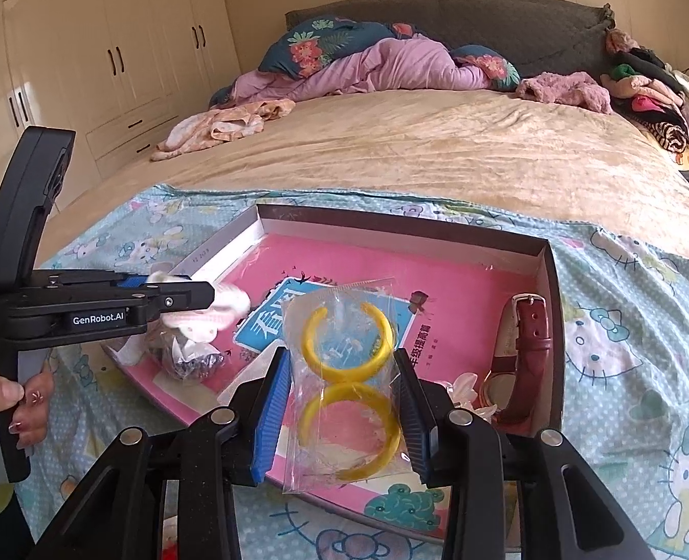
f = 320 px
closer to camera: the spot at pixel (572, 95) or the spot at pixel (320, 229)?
spot at pixel (320, 229)

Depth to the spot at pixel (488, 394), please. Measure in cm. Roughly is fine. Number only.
16

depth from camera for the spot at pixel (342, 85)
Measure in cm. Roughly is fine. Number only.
122

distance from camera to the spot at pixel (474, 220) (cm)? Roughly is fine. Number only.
31

